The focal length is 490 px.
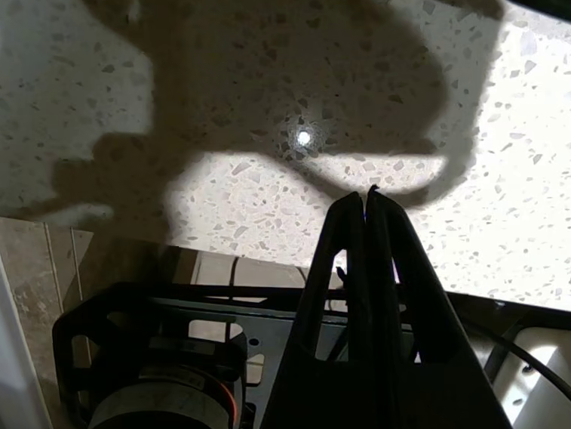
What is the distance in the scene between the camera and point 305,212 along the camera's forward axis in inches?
7.57

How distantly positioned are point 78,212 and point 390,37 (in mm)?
136

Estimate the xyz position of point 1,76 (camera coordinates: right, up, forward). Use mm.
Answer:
(-89, 43, 162)

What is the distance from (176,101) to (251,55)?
1.18 inches

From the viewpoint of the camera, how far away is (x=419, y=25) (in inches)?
5.57

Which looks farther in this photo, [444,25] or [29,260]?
[29,260]

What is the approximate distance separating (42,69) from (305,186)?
9.3 centimetres

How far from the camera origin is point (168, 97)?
0.163 m

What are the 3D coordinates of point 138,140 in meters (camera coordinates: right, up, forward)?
(-0.051, 0.025, 0.175)

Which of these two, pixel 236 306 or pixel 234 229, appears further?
pixel 236 306

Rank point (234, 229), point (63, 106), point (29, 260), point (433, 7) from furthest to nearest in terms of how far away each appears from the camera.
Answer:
point (29, 260), point (234, 229), point (63, 106), point (433, 7)

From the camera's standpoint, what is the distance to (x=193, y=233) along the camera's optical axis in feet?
0.668

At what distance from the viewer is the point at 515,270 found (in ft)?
0.678

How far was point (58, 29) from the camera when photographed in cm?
15.1

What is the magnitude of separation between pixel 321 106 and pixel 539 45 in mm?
69

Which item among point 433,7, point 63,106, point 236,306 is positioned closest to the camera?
point 433,7

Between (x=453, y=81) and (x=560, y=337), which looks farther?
(x=560, y=337)

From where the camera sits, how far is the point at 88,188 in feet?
0.626

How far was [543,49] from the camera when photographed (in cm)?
14.3

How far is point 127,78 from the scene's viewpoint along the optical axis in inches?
6.30

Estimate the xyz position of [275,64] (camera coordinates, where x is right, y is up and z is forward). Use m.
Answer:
(-0.003, 0.046, 0.153)

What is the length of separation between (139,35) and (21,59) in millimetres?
39

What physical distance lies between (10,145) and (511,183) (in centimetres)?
18.1
